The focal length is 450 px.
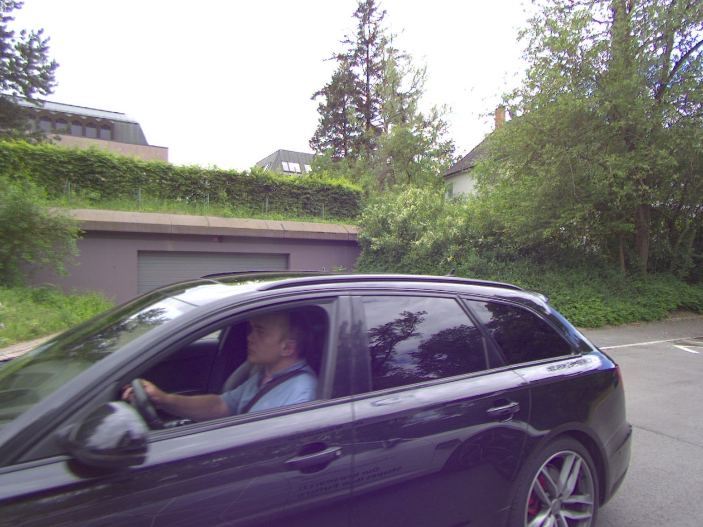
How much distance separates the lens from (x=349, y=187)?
68.6 ft

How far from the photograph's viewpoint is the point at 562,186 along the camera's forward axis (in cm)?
1351

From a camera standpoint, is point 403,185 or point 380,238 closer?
point 380,238

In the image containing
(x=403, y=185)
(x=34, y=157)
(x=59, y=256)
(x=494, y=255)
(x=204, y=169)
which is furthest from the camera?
(x=403, y=185)

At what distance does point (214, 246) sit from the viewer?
16.5m

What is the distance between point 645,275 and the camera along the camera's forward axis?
1408 cm

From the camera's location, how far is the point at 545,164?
12.0 m

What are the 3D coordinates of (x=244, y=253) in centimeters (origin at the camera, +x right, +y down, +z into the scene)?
(-418, -38, 1738)

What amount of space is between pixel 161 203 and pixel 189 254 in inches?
78.7

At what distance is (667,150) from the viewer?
44.7ft

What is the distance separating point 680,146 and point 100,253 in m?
17.2

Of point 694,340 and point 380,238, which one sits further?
point 380,238

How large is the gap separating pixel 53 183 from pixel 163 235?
3.93m

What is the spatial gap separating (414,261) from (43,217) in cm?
1050

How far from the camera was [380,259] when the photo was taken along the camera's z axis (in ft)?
55.4

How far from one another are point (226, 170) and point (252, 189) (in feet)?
4.22

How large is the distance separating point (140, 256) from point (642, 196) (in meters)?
17.0

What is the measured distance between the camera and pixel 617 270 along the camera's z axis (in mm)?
13789

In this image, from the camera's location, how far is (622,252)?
1446cm

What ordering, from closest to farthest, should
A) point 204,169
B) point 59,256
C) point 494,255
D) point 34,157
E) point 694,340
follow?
point 694,340
point 59,256
point 494,255
point 34,157
point 204,169

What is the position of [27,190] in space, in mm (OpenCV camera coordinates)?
(-8105, -1746, 11126)

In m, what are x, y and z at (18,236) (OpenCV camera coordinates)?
(-8.25, -0.65, 11.00)

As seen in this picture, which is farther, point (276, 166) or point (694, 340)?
point (276, 166)
